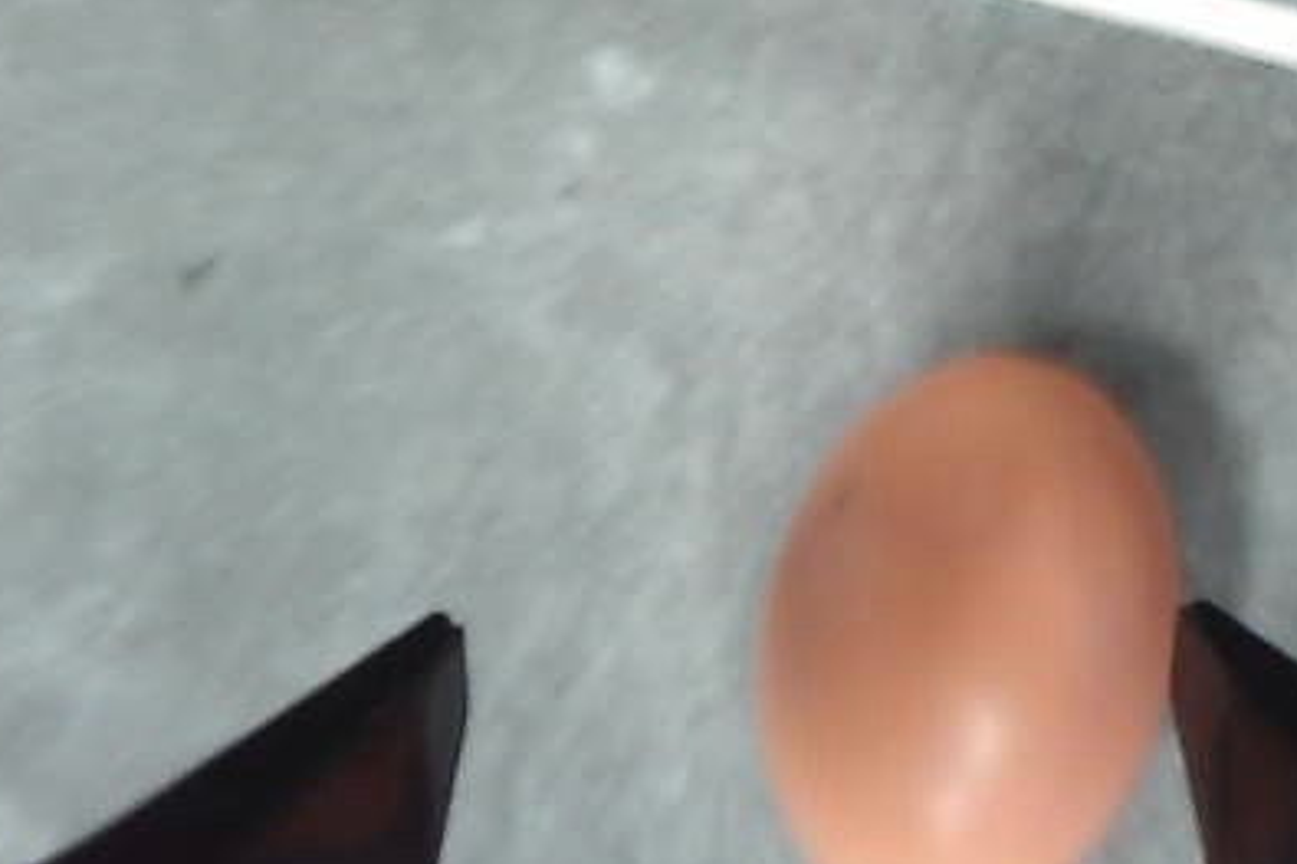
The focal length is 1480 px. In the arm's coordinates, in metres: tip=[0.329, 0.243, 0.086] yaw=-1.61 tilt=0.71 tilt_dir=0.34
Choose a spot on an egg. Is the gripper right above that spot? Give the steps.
Egg: at (970, 602)
Spot straight below the gripper: (894, 667)
Error right in the image: about 0.008 m
Error up in the image: about 0.005 m
Image right, in the arm's axes = (cos(yaw), sin(yaw)) = (cos(-1.61), sin(-1.61)) = (-0.039, -0.999)
Image up, in the arm's axes = (-sin(yaw), cos(yaw)) = (0.999, -0.039)
Move = error right * image right + error up * image up = 0.008 * (-0.039, -0.999) + 0.005 * (0.999, -0.039) = (0.005, -0.008) m
Target = tip + move = (0.329, 0.243) + (0.005, -0.008) = (0.334, 0.235) m
Distance to move = sqrt(0.005^2 + (-0.008)^2) = 0.009 m
Lined up (within 0.02 m)? 0.009 < 0.02, so yes
